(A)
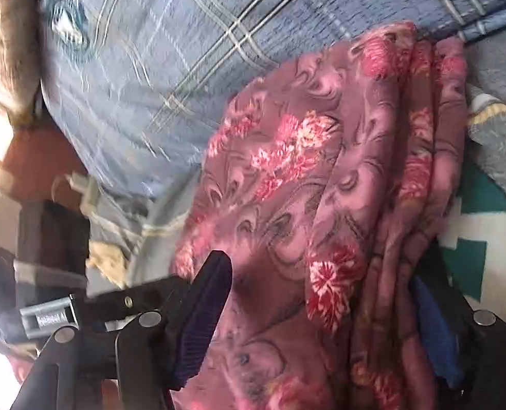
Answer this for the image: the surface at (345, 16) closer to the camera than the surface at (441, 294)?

Nope

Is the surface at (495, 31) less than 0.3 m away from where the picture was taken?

Yep

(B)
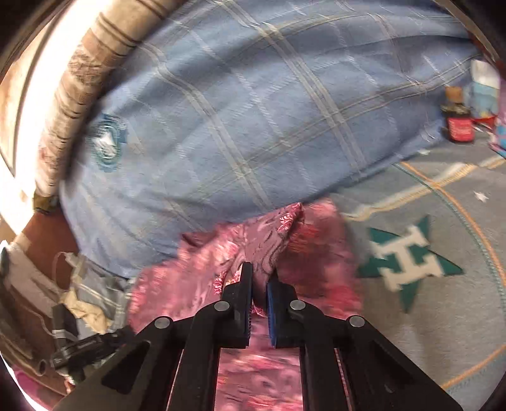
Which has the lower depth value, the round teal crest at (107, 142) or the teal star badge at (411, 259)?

The teal star badge

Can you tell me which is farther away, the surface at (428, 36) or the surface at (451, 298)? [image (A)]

The surface at (428, 36)

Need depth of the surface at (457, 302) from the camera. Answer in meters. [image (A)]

Around 0.077 m

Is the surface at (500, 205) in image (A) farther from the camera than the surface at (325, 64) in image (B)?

Nope

